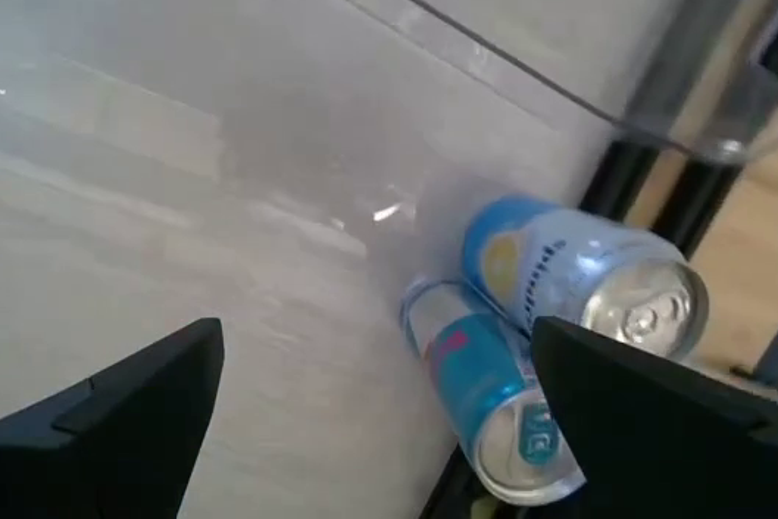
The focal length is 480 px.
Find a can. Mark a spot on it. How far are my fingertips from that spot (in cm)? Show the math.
Where the fingertips would meet: at (382, 337), depth ≈ 10.9 cm
Can: at (583, 269), depth ≈ 19.3 cm
Forward = object depth - fingertip depth = 19.3 - 10.9 = 8.4 cm
Right of the fingertips ≈ 8.9 cm
Down from the fingertips ≈ -1.3 cm
Straight-line distance = √(forward² + right² + down²) = √(8.4² + 8.9² + (-1.3)²) = 12.3 cm
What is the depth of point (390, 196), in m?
0.297
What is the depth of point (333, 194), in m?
0.292
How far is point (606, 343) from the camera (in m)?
0.089
